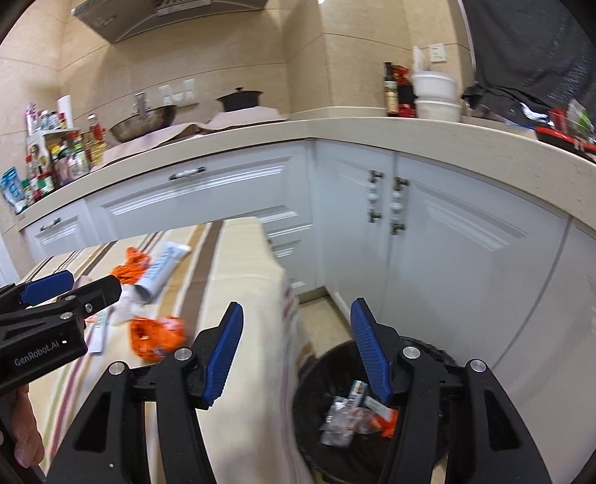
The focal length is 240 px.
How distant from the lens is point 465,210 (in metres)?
0.293

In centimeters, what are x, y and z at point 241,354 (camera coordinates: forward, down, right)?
(19.0, 9.8, -4.9)

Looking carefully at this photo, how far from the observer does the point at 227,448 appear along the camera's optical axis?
11.3 centimetres

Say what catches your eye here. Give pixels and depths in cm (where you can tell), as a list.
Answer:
- black bin [316,375]: 35.8 cm
- clear crinkled wrapper [338,422]

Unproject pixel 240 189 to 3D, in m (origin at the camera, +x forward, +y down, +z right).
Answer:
(0.741, -0.170, -0.183)

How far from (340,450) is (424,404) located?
0.380 metres

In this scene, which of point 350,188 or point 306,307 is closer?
point 350,188

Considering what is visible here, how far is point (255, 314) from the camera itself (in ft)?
0.770

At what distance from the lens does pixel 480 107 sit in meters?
0.544

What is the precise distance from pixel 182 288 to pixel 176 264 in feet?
0.204

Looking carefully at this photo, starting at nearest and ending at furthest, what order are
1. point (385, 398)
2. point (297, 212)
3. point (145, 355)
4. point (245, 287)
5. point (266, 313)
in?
point (385, 398)
point (145, 355)
point (266, 313)
point (245, 287)
point (297, 212)

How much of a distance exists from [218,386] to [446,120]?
35.77 inches

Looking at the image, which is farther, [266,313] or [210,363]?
[266,313]

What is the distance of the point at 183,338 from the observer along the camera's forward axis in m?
0.190

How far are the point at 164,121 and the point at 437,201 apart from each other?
0.943 metres

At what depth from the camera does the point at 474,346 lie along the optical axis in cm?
30.1

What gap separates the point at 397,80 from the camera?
693 millimetres

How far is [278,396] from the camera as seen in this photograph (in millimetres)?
173
